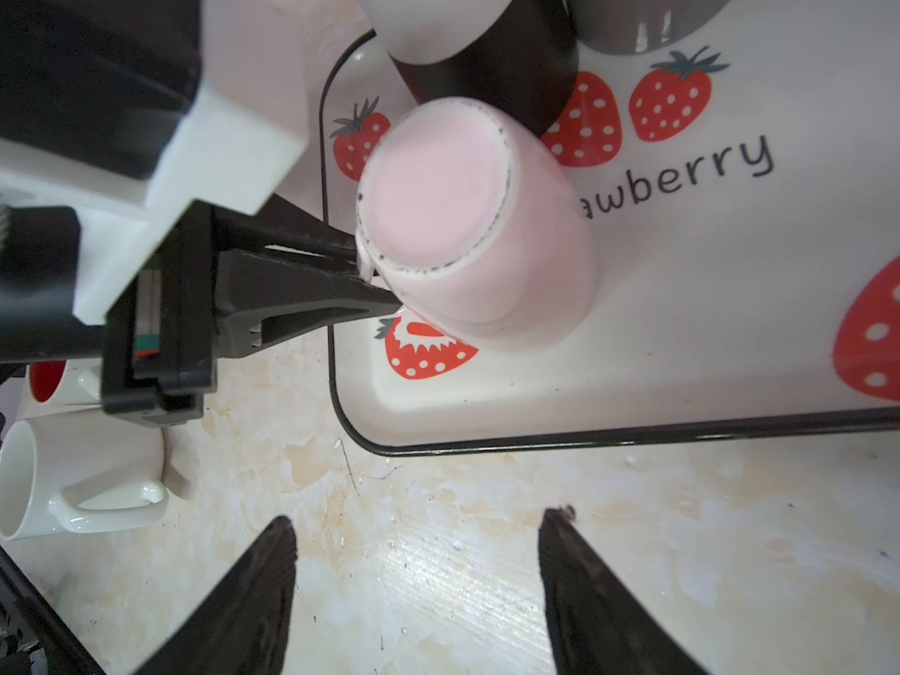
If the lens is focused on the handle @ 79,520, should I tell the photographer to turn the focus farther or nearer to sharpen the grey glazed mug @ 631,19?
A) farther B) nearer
B

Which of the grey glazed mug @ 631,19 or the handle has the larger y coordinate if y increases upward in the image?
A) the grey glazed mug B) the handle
A

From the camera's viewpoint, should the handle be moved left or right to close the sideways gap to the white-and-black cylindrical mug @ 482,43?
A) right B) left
A

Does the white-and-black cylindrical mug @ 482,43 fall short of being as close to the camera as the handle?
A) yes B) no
B

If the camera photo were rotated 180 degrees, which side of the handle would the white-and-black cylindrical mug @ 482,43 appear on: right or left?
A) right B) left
B

